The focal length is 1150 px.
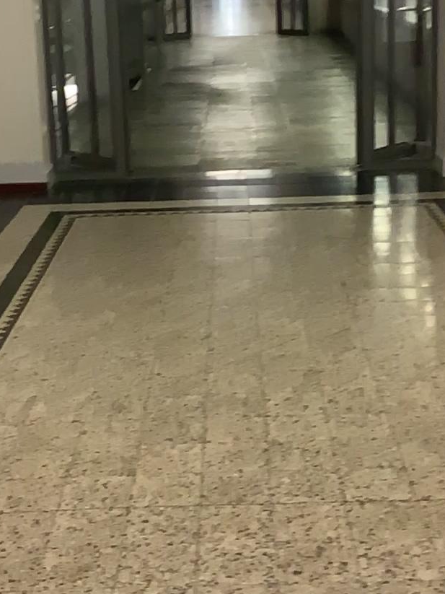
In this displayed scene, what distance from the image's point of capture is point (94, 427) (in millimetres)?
3789

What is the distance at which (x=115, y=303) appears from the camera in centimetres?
500

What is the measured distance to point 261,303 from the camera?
4.94 m

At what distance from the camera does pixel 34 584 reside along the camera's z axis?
288 centimetres

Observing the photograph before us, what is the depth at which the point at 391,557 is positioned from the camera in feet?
9.69

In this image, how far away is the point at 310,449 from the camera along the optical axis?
141 inches
